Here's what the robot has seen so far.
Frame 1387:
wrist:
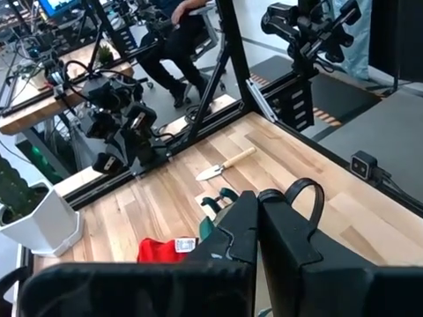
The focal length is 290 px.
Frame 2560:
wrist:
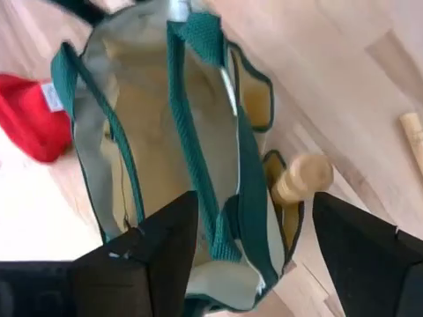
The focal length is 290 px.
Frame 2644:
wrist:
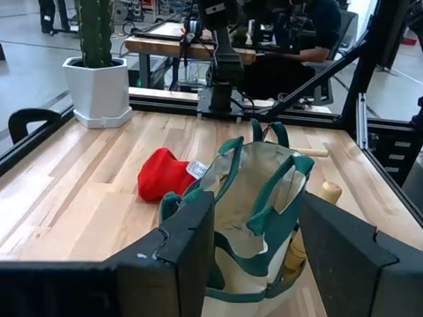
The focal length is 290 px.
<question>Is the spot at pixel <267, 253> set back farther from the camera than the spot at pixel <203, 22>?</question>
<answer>no</answer>
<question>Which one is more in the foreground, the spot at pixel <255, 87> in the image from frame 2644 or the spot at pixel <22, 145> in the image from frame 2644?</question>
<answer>the spot at pixel <22, 145> in the image from frame 2644</answer>
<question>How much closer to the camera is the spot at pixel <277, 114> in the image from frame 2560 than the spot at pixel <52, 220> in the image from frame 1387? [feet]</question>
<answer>1.3 ft</answer>
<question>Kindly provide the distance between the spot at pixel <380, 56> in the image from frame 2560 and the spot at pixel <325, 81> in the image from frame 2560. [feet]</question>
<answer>0.2 ft</answer>
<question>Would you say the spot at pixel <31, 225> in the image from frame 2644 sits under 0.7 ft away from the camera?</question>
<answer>no</answer>
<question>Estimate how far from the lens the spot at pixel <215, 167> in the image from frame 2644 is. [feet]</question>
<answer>1.0 ft</answer>
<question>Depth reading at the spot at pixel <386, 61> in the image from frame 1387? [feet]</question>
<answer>7.5 ft</answer>
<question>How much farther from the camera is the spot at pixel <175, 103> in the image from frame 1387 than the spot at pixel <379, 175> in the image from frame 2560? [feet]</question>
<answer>9.4 ft</answer>
